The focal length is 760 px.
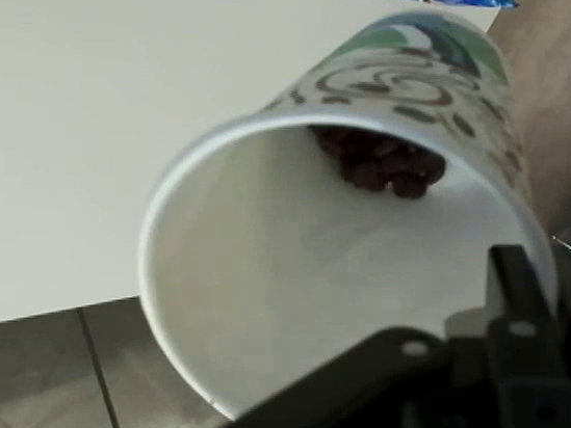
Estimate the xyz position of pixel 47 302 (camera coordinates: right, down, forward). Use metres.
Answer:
(-0.150, 0.057, 0.515)

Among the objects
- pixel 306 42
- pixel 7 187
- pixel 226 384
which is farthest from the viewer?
pixel 306 42

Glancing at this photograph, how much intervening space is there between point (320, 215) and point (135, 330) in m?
1.912

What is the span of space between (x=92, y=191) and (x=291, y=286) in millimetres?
291

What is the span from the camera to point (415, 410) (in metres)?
0.115

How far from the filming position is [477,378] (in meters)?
0.119

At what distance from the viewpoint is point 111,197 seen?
0.484m

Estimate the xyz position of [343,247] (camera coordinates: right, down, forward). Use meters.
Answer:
(0.017, 0.010, 0.220)

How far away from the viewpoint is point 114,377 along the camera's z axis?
6.962ft

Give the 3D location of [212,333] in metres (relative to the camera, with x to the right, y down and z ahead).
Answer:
(-0.017, 0.028, 0.182)

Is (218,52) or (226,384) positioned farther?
(218,52)

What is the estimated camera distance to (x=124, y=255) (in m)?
0.527

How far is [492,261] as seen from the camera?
15.6 cm

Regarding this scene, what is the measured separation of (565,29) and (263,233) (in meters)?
2.570

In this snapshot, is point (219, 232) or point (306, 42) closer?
point (219, 232)

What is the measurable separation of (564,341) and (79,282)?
0.428 meters

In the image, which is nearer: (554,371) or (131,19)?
(554,371)

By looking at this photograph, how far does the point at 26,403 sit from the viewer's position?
1928 millimetres

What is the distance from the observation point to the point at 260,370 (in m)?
0.186

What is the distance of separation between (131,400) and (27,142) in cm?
193.8

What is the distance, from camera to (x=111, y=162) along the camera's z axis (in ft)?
1.521

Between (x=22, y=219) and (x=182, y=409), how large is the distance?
2.120m

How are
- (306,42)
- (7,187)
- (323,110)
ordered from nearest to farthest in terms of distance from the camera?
(323,110), (7,187), (306,42)
